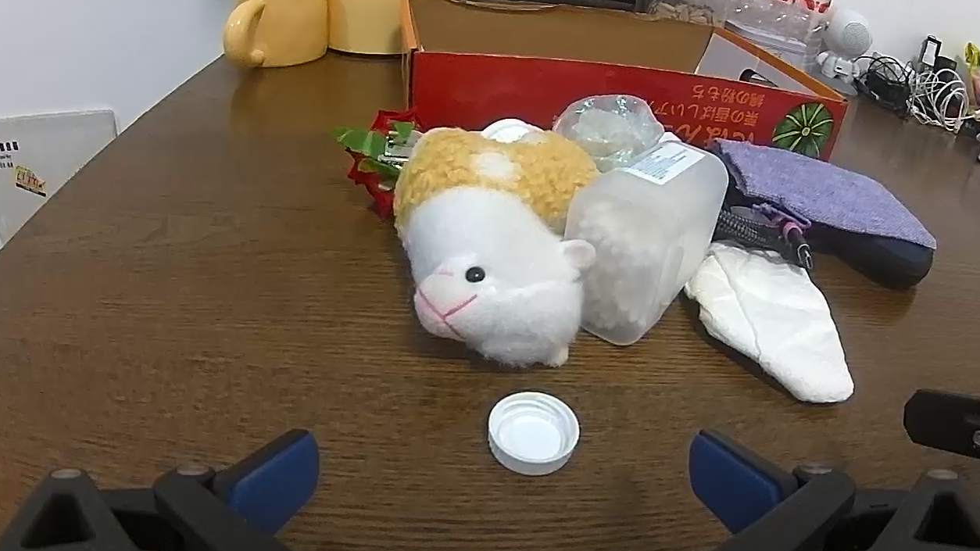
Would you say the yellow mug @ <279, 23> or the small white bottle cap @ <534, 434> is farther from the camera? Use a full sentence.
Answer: Of the yellow mug @ <279, 23> and the small white bottle cap @ <534, 434>, the one sitting further away is the yellow mug.
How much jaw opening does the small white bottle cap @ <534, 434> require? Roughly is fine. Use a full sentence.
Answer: Width-wise, the small white bottle cap @ <534, 434> comes in at 3 centimeters.
